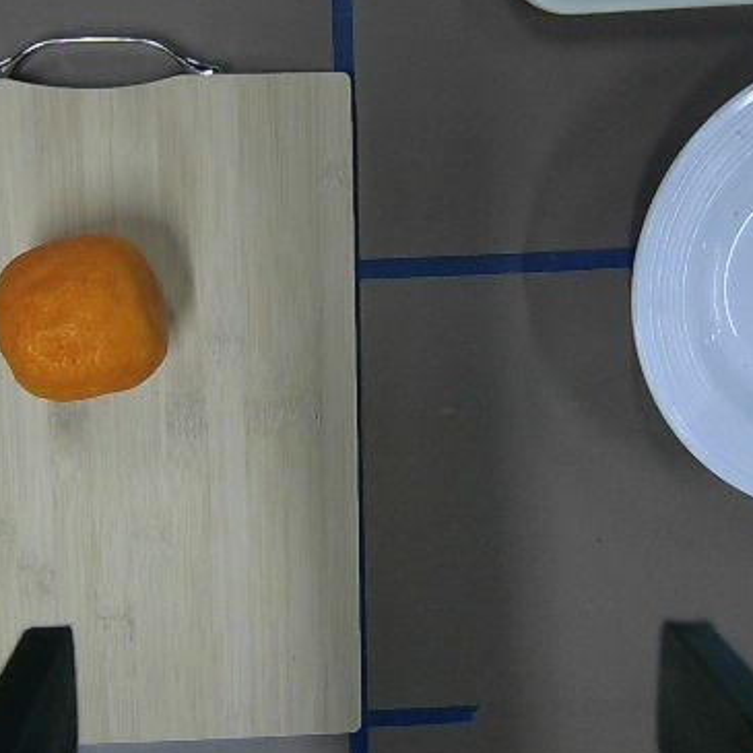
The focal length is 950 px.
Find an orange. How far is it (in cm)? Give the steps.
Pixel: (79, 312)
Edge pixels: (62, 241), (98, 395)
Size in pixels = sqrt((98 - 62)**2 + (395 - 241)**2) = 158 px
Physical size ~ 6.9 cm
Depth = focal length * physical size / size in pixels = 950 * 6.9 / 158 = 41.5 cm
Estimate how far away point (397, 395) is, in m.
0.475
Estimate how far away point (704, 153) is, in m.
0.431
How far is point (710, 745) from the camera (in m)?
0.128
